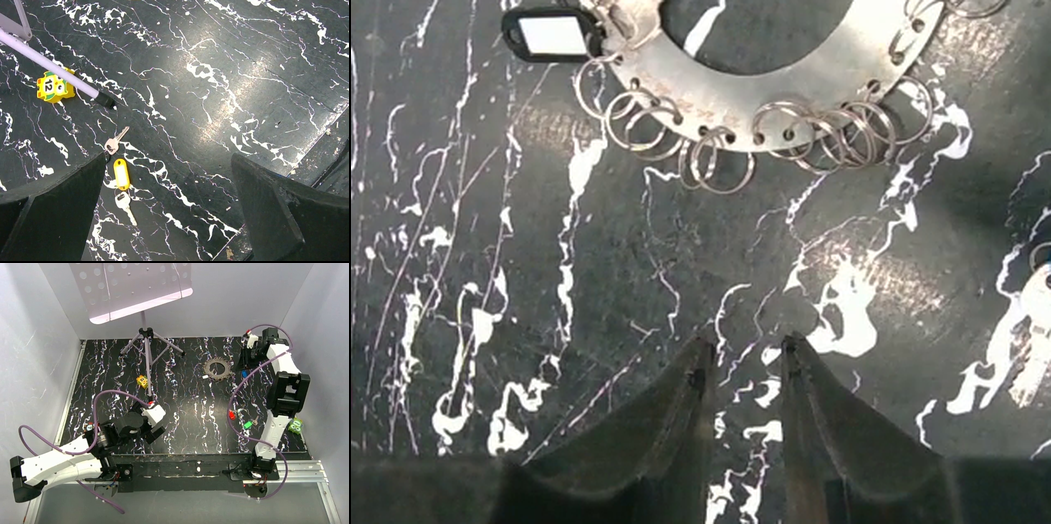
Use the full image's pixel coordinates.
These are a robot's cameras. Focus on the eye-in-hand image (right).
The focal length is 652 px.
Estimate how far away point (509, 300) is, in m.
0.313
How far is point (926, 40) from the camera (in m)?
0.206
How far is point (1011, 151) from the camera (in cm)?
20.6
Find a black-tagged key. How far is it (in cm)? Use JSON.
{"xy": [545, 30], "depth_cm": 25.5}
